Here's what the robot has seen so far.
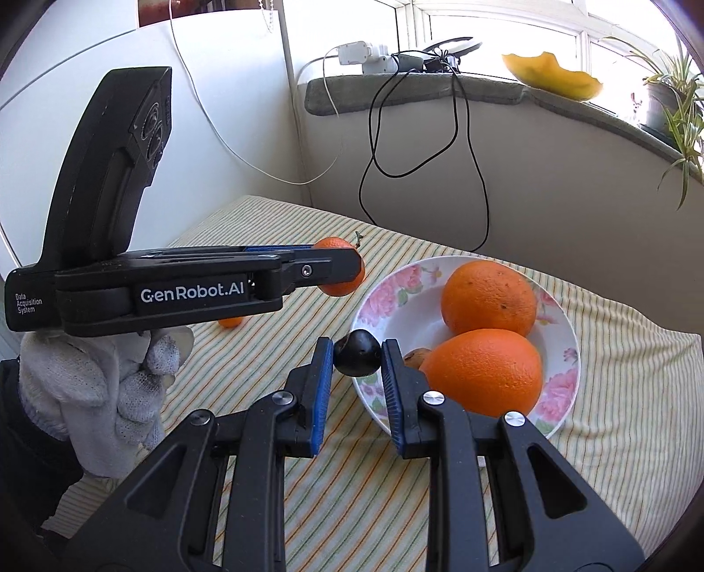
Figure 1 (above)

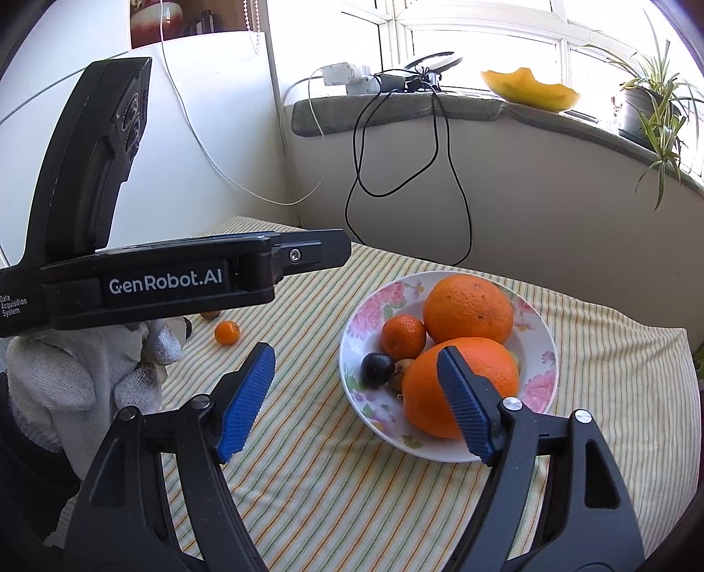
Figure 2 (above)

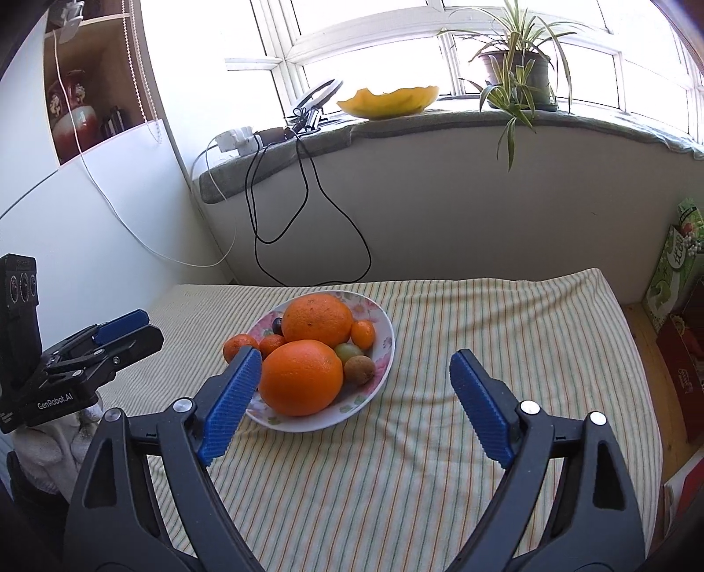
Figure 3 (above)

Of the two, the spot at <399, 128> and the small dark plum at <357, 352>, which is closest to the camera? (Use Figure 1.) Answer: The small dark plum at <357, 352>.
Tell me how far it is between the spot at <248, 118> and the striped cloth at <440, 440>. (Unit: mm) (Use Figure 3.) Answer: 1092 millimetres.
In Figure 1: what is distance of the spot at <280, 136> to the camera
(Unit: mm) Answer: 510 millimetres.
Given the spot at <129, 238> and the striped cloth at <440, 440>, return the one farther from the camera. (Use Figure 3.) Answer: The spot at <129, 238>.
